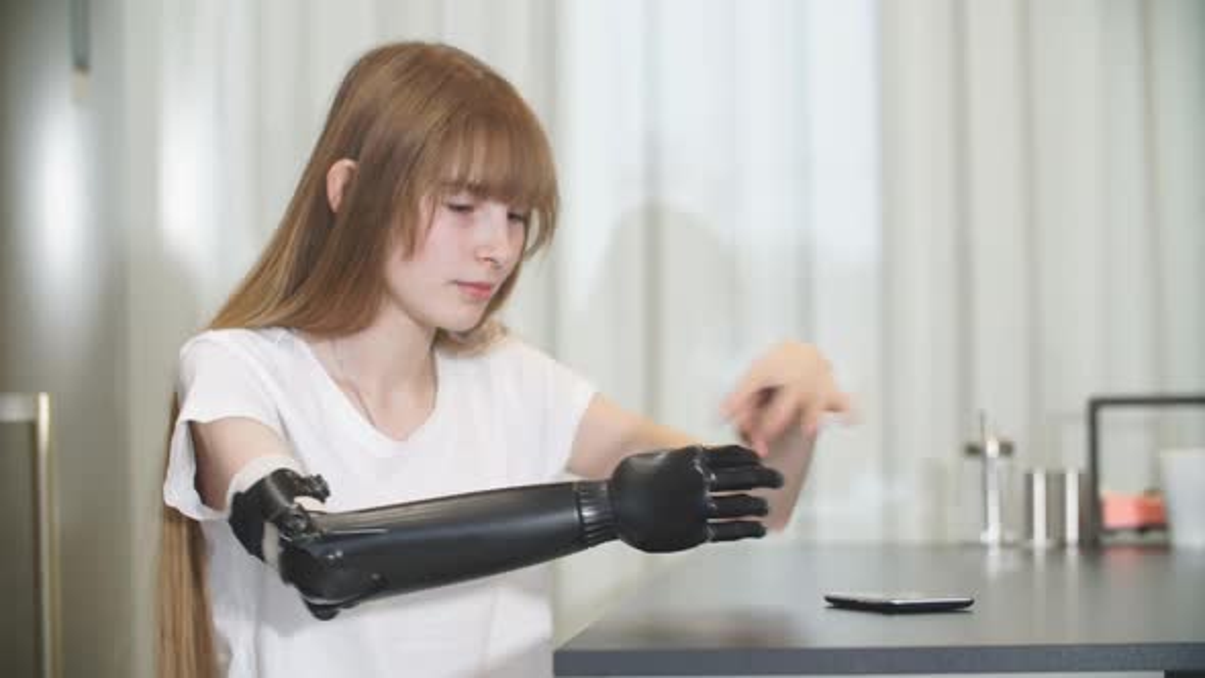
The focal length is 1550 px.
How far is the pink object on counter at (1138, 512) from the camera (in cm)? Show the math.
Opposite edges: (1101, 510), (1165, 508)
True span ≈ 10.0 cm
Span in pixels = sqrt((1165 - 1101)^2 + (510 - 508)^2) = 64 px
Depth = focal length * true span / span in pixels = 1550 * 10.0 / 64 = 242.2 cm
